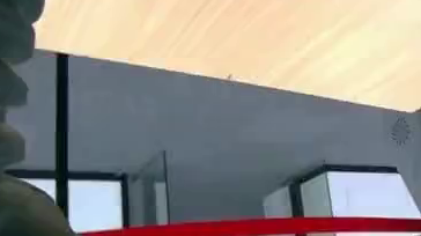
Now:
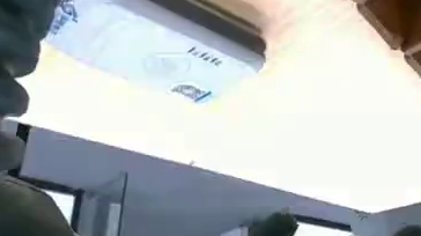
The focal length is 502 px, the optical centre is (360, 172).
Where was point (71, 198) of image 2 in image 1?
[115, 184]
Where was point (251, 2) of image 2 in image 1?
out of view
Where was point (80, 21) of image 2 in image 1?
out of view
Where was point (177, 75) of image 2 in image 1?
out of view
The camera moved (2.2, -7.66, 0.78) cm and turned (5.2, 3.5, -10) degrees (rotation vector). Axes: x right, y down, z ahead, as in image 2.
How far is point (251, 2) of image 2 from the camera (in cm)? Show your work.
Match in image 1: out of view, so can't triangulate
Depth ~ 29.9 cm
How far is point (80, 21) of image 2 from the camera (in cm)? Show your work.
Match in image 1: out of view, so can't triangulate
Depth ~ 28.4 cm
